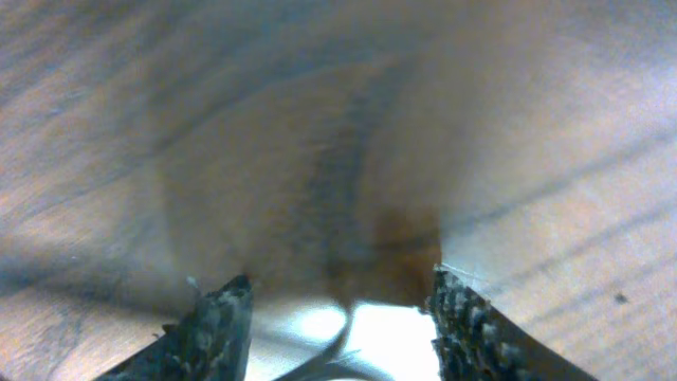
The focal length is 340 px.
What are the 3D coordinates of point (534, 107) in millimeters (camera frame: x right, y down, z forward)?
(49, -20, 84)

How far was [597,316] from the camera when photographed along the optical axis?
0.331 ft

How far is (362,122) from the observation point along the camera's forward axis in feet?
0.276

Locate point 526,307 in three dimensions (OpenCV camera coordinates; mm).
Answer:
(56, 35, 99)

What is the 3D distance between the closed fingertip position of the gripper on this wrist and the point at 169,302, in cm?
4.7

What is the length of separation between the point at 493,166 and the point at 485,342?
0.141ft

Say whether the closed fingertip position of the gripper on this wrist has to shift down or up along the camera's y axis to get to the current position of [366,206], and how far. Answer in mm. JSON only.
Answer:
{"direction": "up", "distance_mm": 30}

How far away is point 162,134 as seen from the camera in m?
0.084

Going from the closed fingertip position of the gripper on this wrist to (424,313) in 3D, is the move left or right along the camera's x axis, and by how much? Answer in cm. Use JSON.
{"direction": "right", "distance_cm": 2.6}

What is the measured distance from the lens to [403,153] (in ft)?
0.284

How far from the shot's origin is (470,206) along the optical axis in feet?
0.297

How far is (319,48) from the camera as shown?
0.079 meters

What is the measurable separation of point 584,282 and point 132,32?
5.30 inches

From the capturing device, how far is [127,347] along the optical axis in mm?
100

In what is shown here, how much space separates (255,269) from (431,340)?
0.183 feet

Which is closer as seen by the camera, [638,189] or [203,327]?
[203,327]

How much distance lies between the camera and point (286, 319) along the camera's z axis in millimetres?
99

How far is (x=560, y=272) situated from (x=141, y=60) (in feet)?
0.402

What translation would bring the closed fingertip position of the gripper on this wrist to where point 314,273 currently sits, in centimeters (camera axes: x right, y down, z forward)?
(-0.6, -1.2, 0.0)

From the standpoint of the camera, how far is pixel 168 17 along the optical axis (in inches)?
3.02

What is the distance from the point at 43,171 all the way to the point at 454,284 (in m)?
0.107

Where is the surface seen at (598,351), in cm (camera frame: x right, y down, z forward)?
(8.1, 5.0, 10.4)
